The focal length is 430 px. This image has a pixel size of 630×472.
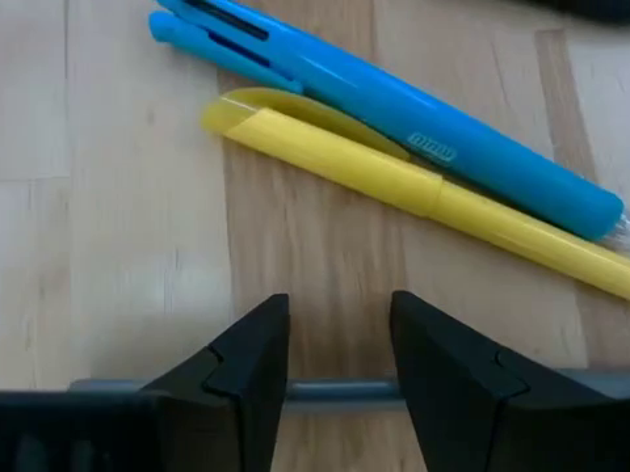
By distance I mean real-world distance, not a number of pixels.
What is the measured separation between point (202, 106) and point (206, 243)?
0.126 feet

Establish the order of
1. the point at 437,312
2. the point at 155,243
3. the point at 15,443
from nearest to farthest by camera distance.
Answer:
the point at 15,443 < the point at 437,312 < the point at 155,243

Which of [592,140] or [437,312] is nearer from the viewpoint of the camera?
[437,312]

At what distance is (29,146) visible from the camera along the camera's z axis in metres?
0.12

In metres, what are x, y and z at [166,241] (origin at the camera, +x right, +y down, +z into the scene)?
(-0.040, 0.002, 0.114)

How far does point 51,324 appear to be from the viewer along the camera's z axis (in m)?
0.11

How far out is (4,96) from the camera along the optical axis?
0.12 metres

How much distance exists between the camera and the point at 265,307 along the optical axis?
95mm

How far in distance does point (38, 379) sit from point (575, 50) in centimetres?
17.2

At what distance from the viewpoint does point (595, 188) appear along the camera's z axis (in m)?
0.10

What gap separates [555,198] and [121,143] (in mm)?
114

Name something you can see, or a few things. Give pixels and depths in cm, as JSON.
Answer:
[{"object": "blue pen", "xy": [407, 125], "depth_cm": 10.7}, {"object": "thin grey pen", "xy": [339, 388], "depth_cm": 10.7}, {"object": "yellow pen", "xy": [445, 203], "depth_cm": 10.7}]

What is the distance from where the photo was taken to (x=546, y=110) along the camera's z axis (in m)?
0.12

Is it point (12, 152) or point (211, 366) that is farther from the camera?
point (12, 152)

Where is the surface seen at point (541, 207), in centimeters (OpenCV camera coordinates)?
(5.6, -0.7, 10.7)

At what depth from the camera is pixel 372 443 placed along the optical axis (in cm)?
10.9

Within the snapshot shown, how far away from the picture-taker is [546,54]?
120mm
